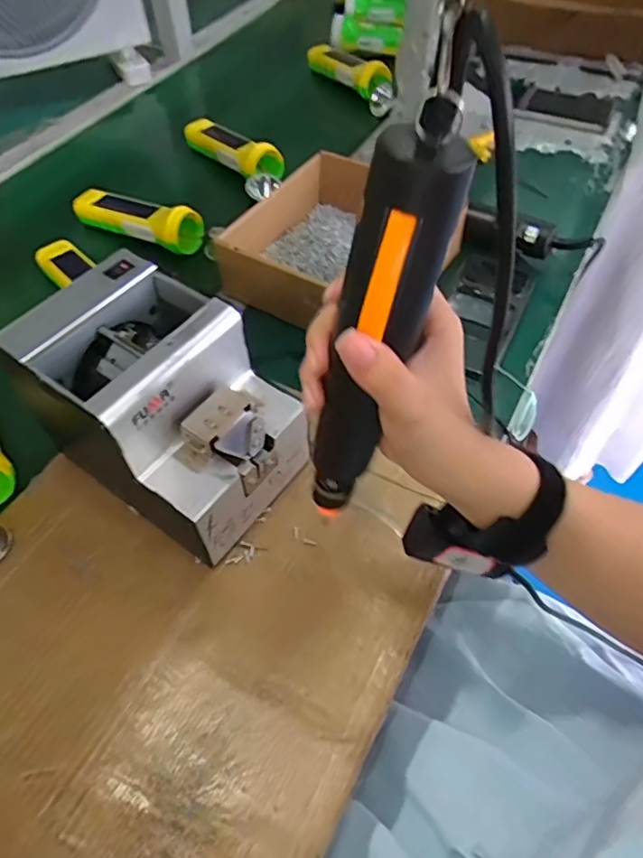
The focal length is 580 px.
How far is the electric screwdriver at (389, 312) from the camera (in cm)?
28.2
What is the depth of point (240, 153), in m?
0.752
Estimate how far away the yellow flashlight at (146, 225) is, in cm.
68.6
